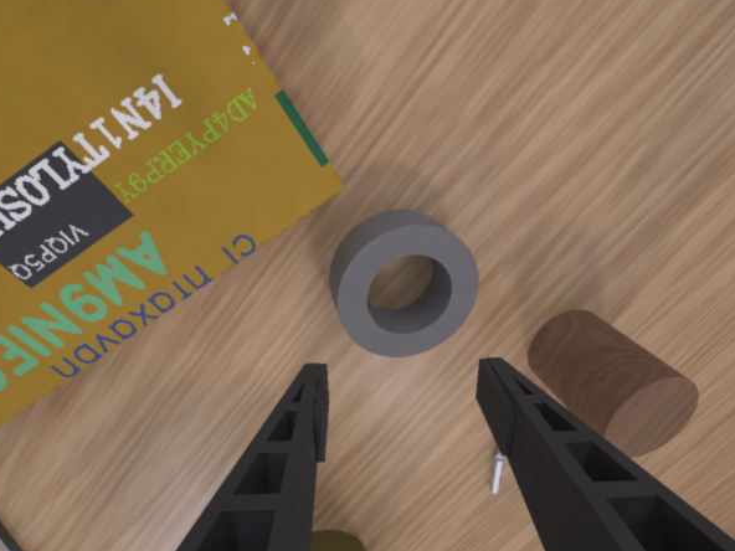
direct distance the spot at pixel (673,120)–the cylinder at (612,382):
4 inches.
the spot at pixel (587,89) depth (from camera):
6 inches.
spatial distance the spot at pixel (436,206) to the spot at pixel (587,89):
3 inches.
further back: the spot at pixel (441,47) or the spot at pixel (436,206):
The spot at pixel (436,206).
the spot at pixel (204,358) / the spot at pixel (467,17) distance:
6 inches.
